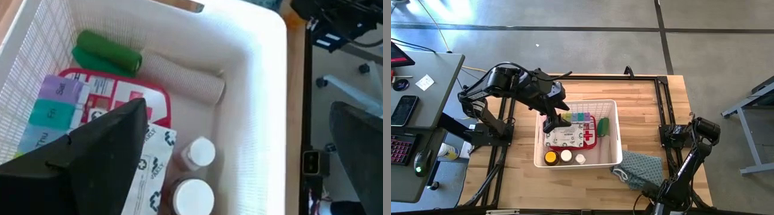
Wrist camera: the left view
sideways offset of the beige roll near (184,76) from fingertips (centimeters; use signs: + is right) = -6.8
